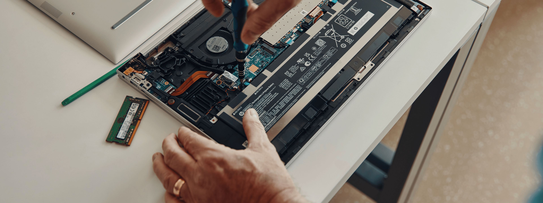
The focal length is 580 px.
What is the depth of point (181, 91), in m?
0.743
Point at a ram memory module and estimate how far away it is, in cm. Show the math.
Location: (127, 121)
Edge pixels: (116, 142), (139, 98)
Size in pixels = √((139 − 116)² + (142 − 98)²) = 50 px
True size ≈ 6.3 cm
Depth = focal length × true size ÷ size in pixels = 580 × 6.3 ÷ 50 = 73.1 cm
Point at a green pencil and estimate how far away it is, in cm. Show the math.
Location: (91, 85)
Edge pixels: (62, 104), (127, 61)
Size in pixels = √((127 − 62)² + (104 − 61)²) = 78 px
True size ≈ 10.2 cm
Depth = focal length × true size ÷ size in pixels = 580 × 10.2 ÷ 78 = 75.8 cm
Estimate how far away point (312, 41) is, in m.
0.783
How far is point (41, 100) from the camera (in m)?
0.752
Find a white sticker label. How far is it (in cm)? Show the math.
Location: (127, 121)
Edge pixels: (119, 138), (136, 103)
Size in pixels = √((136 − 119)² + (138 − 103)²) = 39 px
True size ≈ 5.0 cm
Depth = focal length × true size ÷ size in pixels = 580 × 5.0 ÷ 39 = 74.4 cm
